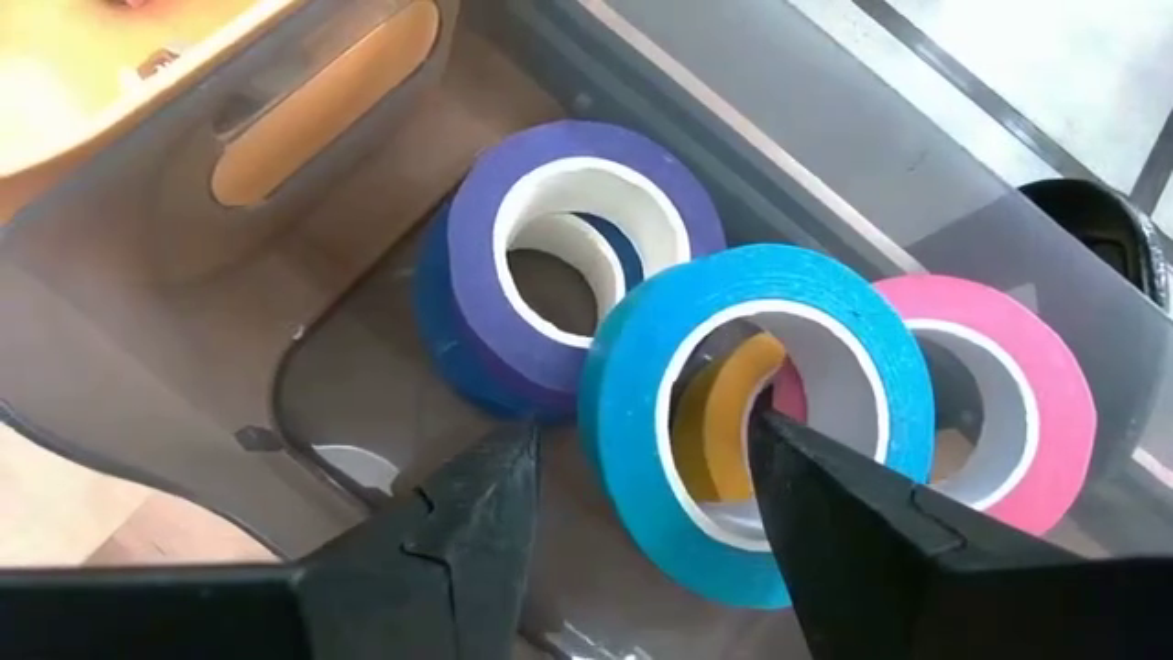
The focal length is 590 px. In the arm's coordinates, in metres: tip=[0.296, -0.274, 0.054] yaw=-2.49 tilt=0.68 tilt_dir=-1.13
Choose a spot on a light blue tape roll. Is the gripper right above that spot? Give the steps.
Light blue tape roll: pixel (635, 415)
Spot straight below the gripper: (657, 429)
Gap right in the picture ≈ -0.007 m
Gap up in the picture ≈ 0.001 m
Picture right, in the arm's axes = (cos(yaw), sin(yaw)) = (cos(-2.49), sin(-2.49)) = (-0.795, -0.606)
Picture up, in the arm's axes = (-sin(yaw), cos(yaw)) = (0.606, -0.795)
Move = gap right × picture right + gap up × picture up = -0.007 × (-0.795, -0.606) + 0.001 × (0.606, -0.795) = (0.006, 0.003) m
New position = tip + move = (0.296, -0.274) + (0.006, 0.003) = (0.302, -0.271) m
Distance to move = √(0.006² + 0.003²) = 0.007 m
Lined up (within 0.02 m)? 0.007 < 0.02, so yes
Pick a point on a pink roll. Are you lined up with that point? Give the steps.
Pink roll: pixel (990, 404)
Spot straight below the gripper: (657, 429)
Gap right in the picture ≈ 0.079 m
Gap up in the picture ≈ 0.009 m
Picture right, in the arm's axes = (cos(yaw), sin(yaw)) = (cos(-2.49), sin(-2.49)) = (-0.795, -0.606)
Picture up, in the arm's axes = (-sin(yaw), cos(yaw)) = (0.606, -0.795)
Move = gap right × picture right + gap up × picture up = 0.079 × (-0.795, -0.606) + 0.009 × (0.606, -0.795) = (-0.057, -0.055) m
New position = tip + move = (0.296, -0.274) + (-0.057, -0.055) = (0.239, -0.329) m
Distance to move = √((-0.057)² + (-0.055)²) = 0.079 m
Lined up (within 0.02 m)? 0.079 ≥ 0.02, so no
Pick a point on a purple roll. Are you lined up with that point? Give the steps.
Purple roll: pixel (561, 250)
Spot straight below the gripper: (657, 429)
Gap right in the picture ≈ -0.013 m
Gap up in the picture ≈ 0.057 m
Picture right, in the arm's axes = (cos(yaw), sin(yaw)) = (cos(-2.49), sin(-2.49)) = (-0.795, -0.606)
Picture up, in the arm's axes = (-sin(yaw), cos(yaw)) = (0.606, -0.795)
Move = gap right × picture right + gap up × picture up = -0.013 × (-0.795, -0.606) + 0.057 × (0.606, -0.795) = (0.045, -0.037) m
New position = tip + move = (0.296, -0.274) + (0.045, -0.037) = (0.341, -0.311) m
Distance to move = √(0.045² + (-0.037)²) = 0.058 m
Lined up (within 0.02 m)? 0.058 ≥ 0.02, so no
